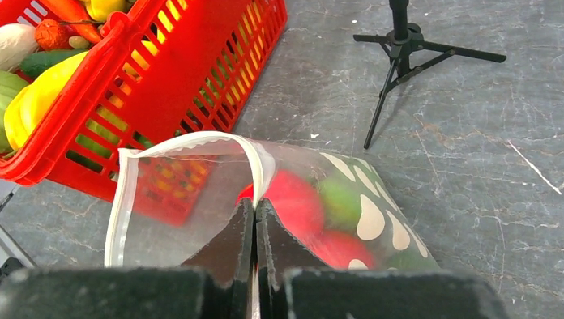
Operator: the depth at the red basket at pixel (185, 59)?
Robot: Approx. 37.3 centimetres.
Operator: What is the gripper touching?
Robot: The edge of a clear bag
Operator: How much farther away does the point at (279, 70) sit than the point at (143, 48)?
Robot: Approx. 22.1 centimetres.
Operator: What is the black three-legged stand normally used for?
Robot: Supporting something upright
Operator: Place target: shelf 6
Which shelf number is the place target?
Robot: Shelf 6
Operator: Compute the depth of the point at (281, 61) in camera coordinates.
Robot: Approx. 54.5 centimetres.
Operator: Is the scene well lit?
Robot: Yes, the scene is evenly and brightly lit.
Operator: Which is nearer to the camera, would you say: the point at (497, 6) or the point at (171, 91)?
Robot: The point at (171, 91).
